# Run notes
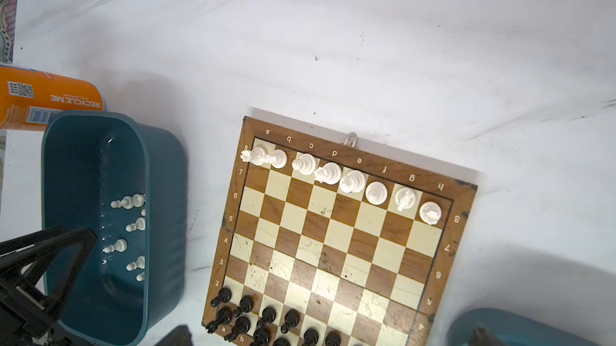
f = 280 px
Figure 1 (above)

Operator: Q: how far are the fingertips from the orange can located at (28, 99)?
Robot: 40.2cm
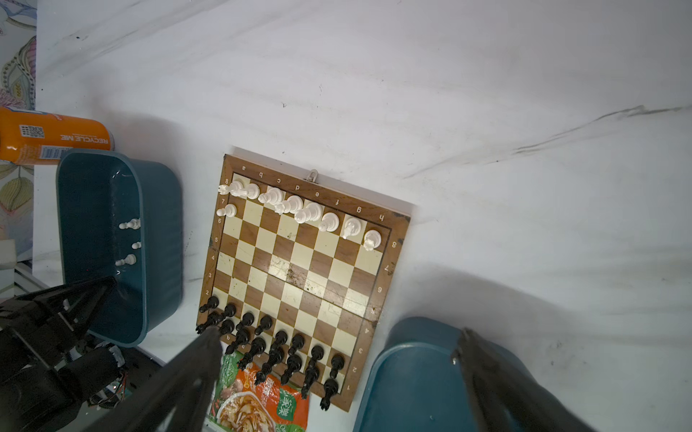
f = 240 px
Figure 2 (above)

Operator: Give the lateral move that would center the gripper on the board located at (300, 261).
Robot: left: 4.4cm
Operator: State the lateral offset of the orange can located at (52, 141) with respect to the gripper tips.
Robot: left: 36.6cm
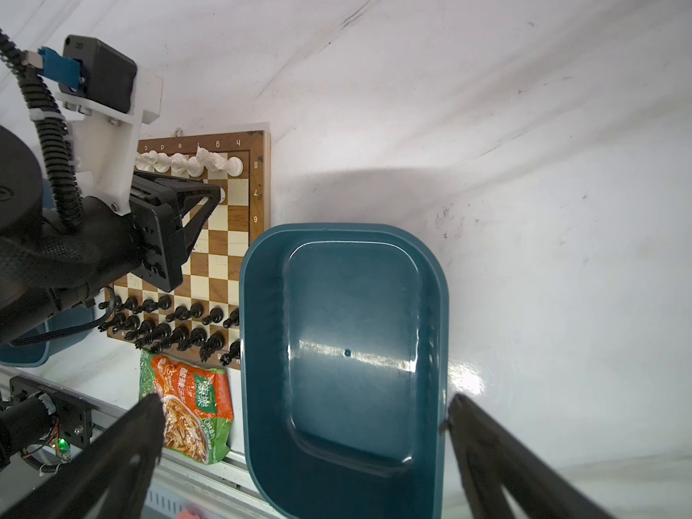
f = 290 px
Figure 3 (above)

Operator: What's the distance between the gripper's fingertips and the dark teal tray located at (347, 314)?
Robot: 19.6cm
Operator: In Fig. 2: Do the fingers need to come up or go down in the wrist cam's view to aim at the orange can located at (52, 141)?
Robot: up
